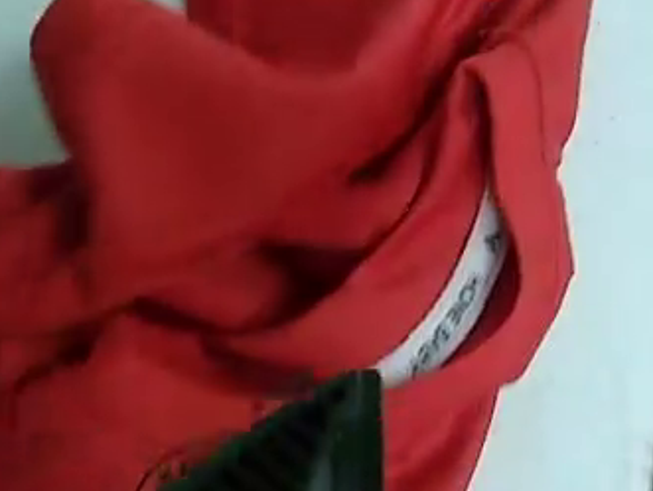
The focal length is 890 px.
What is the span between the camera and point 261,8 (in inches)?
8.61

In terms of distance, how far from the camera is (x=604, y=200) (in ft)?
0.710

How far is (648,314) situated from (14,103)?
6.30 inches

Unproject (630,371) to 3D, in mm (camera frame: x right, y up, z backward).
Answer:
(74, -31, -210)

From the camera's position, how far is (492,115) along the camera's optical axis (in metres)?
0.198

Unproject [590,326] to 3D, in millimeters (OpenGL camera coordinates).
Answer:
(65, -20, -212)

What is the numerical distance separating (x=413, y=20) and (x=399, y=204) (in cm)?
4.2

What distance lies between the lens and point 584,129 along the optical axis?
219 mm

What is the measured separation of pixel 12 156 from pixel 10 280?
3.7 centimetres

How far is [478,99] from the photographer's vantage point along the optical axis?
20.0 cm

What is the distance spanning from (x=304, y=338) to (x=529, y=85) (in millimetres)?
77

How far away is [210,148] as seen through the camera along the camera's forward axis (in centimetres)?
19.3

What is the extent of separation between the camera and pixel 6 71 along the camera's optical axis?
0.222 metres

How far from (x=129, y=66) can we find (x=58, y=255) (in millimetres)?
43

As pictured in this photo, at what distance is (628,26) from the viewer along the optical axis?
222mm

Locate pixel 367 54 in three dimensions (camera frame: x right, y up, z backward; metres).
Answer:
(0.009, 0.043, -0.203)

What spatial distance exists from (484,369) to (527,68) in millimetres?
70

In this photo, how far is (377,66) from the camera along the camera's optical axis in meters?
0.202
